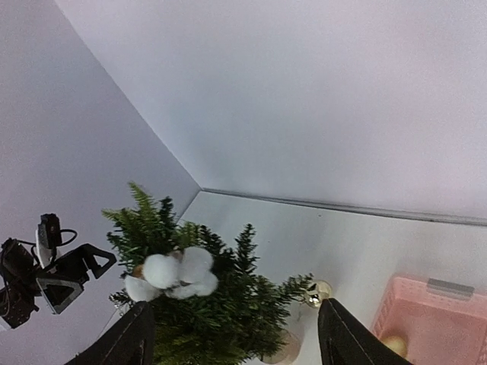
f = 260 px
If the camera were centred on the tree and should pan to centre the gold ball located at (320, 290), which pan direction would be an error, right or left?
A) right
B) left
B
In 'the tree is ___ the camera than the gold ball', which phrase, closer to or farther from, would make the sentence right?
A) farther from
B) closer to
B
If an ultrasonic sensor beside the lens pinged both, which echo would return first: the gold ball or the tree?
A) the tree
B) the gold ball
A
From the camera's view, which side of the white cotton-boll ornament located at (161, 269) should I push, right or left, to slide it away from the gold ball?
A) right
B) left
A
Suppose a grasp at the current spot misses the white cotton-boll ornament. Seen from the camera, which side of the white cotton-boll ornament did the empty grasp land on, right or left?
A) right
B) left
A
